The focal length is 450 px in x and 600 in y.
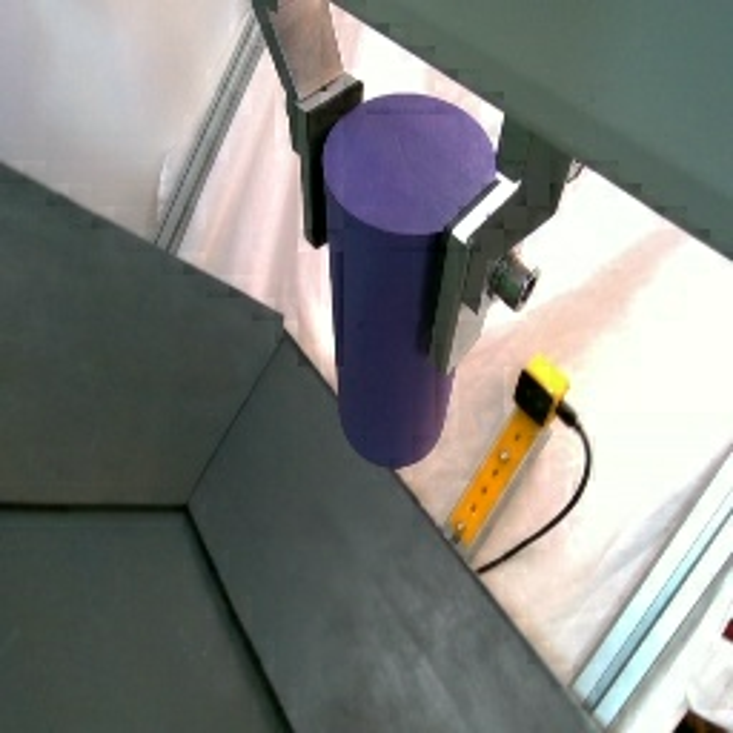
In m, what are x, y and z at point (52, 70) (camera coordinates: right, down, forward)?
(-0.522, -0.385, 0.760)

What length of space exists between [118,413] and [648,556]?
540 millimetres

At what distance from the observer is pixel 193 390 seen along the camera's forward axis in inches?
19.66

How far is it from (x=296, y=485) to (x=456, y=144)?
40.8cm

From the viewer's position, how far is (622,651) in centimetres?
42.3

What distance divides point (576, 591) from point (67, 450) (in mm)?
517

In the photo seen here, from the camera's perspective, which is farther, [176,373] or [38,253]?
[176,373]

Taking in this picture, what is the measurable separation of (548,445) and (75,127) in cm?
88.6

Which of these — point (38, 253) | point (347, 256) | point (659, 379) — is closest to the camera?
point (347, 256)

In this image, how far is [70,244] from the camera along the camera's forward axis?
15.83 inches

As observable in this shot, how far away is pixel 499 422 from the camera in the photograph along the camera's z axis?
54.4cm

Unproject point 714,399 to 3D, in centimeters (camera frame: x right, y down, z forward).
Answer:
(35.8, 2.2, 44.6)

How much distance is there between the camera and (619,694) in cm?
41.5

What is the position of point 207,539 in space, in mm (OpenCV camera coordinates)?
(-155, 132, 462)

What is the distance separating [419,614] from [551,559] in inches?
6.91

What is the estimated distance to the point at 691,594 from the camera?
1.307 ft

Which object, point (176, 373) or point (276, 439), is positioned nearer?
point (176, 373)

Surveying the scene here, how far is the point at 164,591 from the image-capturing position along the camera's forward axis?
398 mm

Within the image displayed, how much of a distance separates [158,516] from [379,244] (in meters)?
0.422

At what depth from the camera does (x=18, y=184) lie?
0.373 meters

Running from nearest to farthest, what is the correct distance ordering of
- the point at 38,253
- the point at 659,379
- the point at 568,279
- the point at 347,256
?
the point at 347,256 < the point at 38,253 < the point at 659,379 < the point at 568,279

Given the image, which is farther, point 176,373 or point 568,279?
point 568,279

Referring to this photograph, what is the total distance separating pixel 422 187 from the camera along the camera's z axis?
12.2cm
